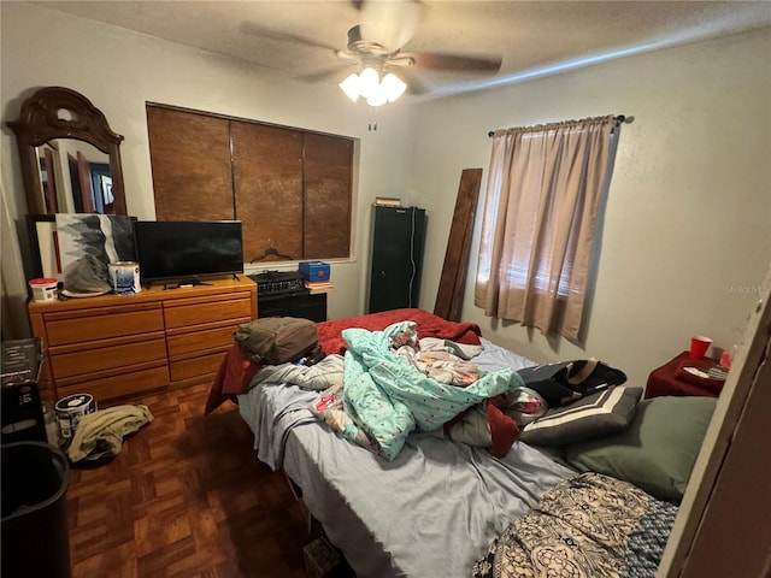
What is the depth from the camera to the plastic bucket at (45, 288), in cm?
205.7
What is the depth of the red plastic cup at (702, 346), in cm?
199.1
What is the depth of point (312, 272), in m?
3.309
